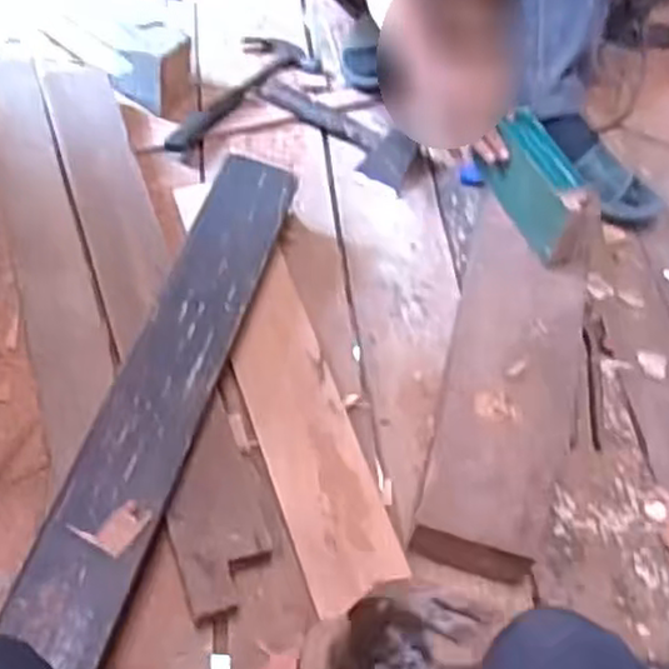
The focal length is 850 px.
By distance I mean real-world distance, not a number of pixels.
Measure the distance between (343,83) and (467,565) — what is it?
81.4 cm

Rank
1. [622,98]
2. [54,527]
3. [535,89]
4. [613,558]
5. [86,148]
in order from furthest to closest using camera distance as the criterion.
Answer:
[622,98]
[535,89]
[86,148]
[613,558]
[54,527]

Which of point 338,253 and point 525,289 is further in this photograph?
point 338,253

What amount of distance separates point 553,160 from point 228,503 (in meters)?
0.571

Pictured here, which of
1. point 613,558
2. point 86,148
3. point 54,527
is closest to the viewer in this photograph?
point 54,527

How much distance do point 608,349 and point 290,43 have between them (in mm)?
691

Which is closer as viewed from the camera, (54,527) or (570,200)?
(54,527)

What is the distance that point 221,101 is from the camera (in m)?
1.291

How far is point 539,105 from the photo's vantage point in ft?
4.053

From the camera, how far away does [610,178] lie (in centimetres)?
122.0

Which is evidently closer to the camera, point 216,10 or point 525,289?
point 525,289

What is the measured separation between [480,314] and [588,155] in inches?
13.99

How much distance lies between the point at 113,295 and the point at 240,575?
36.3cm

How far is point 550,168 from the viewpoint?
1.063m

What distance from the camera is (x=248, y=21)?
1.417 meters

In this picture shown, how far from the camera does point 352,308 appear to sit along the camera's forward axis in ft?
3.630

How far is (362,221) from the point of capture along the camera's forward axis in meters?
1.190

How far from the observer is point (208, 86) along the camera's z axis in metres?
1.315

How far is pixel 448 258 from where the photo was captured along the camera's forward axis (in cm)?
117.4

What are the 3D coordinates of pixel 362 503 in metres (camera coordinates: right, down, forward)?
(0.030, 0.184, 0.926)

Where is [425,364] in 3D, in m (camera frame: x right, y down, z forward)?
(0.113, 0.038, 1.066)

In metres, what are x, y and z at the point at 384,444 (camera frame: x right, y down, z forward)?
(0.058, 0.129, 0.999)

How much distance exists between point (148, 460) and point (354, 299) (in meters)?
0.389
